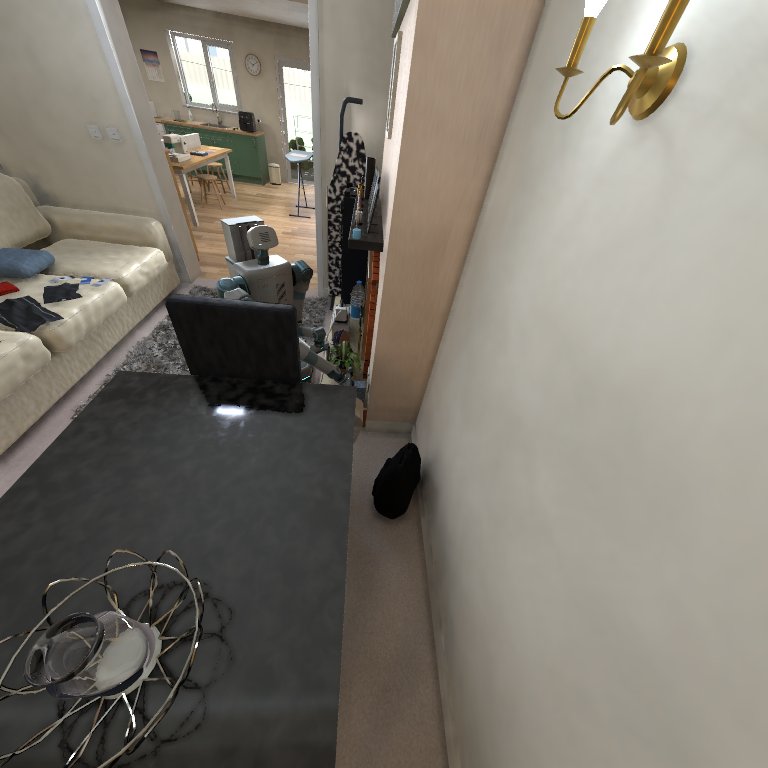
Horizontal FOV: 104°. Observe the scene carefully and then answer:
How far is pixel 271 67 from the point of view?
19.130ft

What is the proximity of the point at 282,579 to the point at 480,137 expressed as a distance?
4.923 feet

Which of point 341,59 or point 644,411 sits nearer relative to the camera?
point 644,411

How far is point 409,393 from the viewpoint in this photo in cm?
188.9

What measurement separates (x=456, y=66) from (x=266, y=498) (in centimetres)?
144.1

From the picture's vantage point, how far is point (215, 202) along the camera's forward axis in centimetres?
544.4

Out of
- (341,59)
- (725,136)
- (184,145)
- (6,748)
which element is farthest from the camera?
(184,145)

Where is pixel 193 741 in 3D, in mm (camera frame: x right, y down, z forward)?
(-364, 683, 567)

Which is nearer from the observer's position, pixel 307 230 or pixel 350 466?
pixel 350 466

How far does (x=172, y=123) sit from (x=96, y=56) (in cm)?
517.3

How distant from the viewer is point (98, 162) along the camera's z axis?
2546 mm

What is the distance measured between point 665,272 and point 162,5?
9.23 m

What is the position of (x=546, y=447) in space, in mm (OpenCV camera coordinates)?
(378, 148, 691)

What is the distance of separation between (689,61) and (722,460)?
1.874ft

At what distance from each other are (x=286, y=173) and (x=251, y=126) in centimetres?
110.9

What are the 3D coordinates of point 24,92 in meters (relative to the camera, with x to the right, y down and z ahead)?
(-2.715, -2.202, 2.244)

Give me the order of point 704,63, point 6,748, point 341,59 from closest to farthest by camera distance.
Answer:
point 704,63
point 6,748
point 341,59

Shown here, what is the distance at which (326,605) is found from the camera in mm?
742

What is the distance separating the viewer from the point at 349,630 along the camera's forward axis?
4.351 feet

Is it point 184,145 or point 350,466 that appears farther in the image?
point 184,145

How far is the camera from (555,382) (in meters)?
0.68

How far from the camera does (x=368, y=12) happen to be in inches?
79.68

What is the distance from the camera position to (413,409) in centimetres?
199.7
